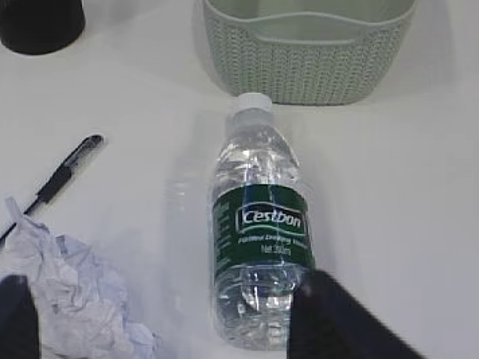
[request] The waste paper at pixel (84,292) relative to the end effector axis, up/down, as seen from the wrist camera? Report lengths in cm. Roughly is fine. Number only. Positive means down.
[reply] +15
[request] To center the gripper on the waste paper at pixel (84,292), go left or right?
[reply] left
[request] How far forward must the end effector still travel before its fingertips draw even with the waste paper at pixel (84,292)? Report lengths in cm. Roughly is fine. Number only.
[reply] 20
